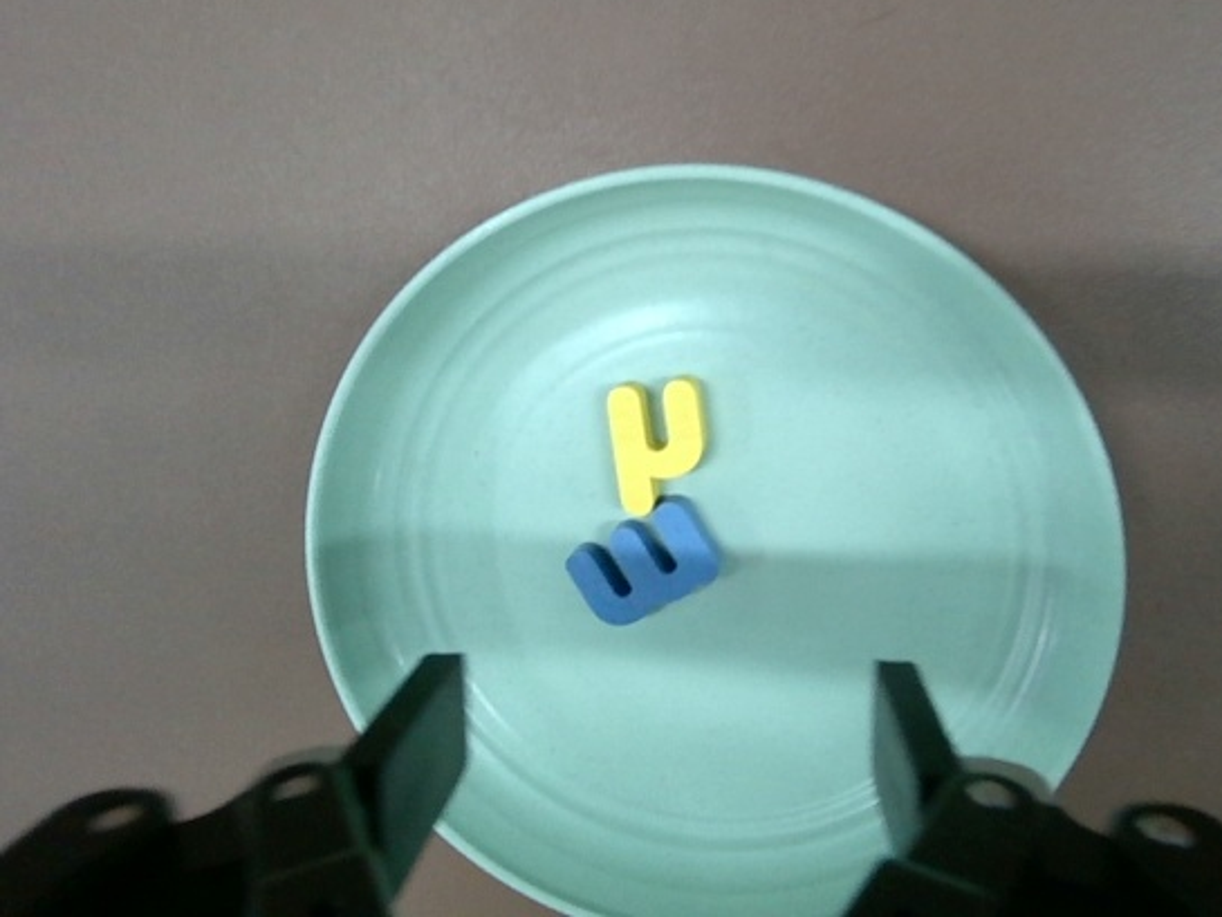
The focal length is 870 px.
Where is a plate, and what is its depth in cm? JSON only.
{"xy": [942, 449], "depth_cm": 21.8}
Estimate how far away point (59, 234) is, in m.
0.240
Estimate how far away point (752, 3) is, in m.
0.212
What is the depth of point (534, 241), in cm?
20.9
